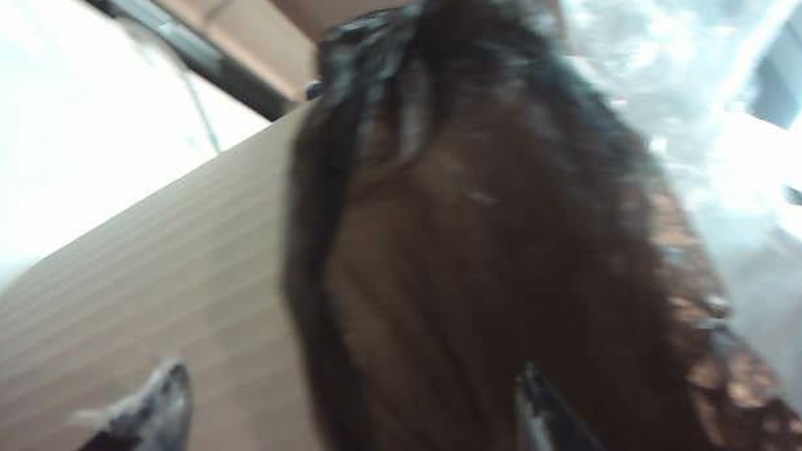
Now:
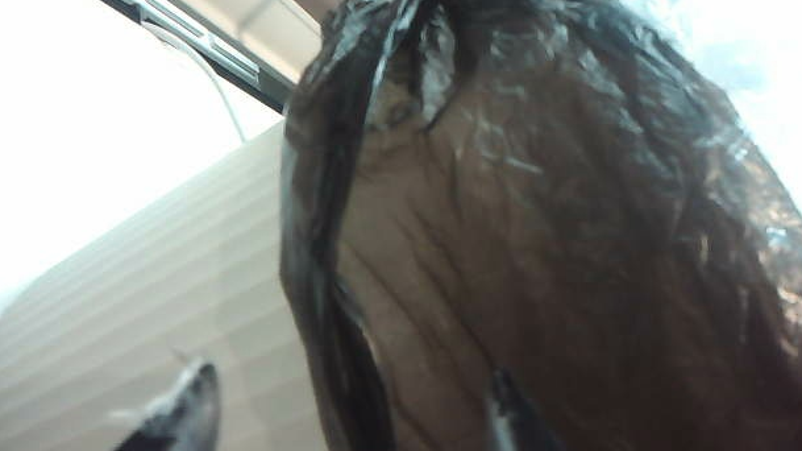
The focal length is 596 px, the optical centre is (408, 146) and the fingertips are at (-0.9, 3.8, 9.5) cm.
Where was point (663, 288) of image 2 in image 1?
[585, 294]
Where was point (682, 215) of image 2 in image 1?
[602, 238]
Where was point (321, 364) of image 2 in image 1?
[311, 363]
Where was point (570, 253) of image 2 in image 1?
[516, 268]
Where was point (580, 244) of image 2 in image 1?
[523, 261]
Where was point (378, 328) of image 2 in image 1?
[361, 328]
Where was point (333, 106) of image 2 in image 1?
[330, 148]
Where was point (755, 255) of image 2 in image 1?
[653, 268]
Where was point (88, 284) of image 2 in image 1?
[84, 280]
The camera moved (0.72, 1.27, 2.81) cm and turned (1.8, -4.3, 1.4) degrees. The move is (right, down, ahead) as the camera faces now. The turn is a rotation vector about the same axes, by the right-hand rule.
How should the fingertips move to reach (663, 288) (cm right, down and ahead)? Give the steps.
Match in image 1: (585, 294)
Lens distortion: small
Without the rotation = (585, 294) rotated by (-1.8, 4.3, -1.4) degrees = (641, 313)
Shift in y = 313 - 288 = 25 px
Pixels from centre = 313 - 146 = 167 px
Depth = (focal length * move down - pixels from centre * move ahead) / shift = (596 * 1.27 - 167 * 2.81) / 25 = (756.92 - 469.27) / 25 = 287.65 / 25 = 11.5 cm
Right of the camera = (x - centre x) * depth / focal length = (663 - 408) * 11.5 / 596 = 4.9 cm
Down from the camera = (y - centre y) * depth / focal length = (288 - 146) * 11.5 / 596 = 2.7 cm
From the fingertips = (right, down, depth) - fingertips = (4.9, 2.7, 11.5) - (-0.9, 3.8, 9.5) = (5.8, -1.1, 2.0) cm
Between the fingers? no
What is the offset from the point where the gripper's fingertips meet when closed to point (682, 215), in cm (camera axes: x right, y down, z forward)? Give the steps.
Match in image 1: (602, 238)
Lens distortion: small
Without the rotation = (602, 238) rotated by (-1.8, 4.3, -1.4) degrees = (657, 255)
Shift in y = 255 - 215 = 40 px
Pixels from centre = 255 - 146 = 109 px
Depth = (focal length * move down - pixels from centre * move ahead) / shift = (596 * 1.27 - 109 * 2.81) / 40 = (756.92 - 306.29) / 40 = 450.63 / 40 = 11.3 cm
Right of the camera = (x - centre x) * depth / focal length = (682 - 408) * 11.3 / 596 = 5.2 cm
Down from the camera = (y - centre y) * depth / focal length = (215 - 146) * 11.3 / 596 = 1.3 cm
From the fingertips = (right, down, depth) - fingertips = (5.2, 1.3, 11.3) - (-0.9, 3.8, 9.5) = (6.1, -2.5, 1.8) cm
Between the fingers? no
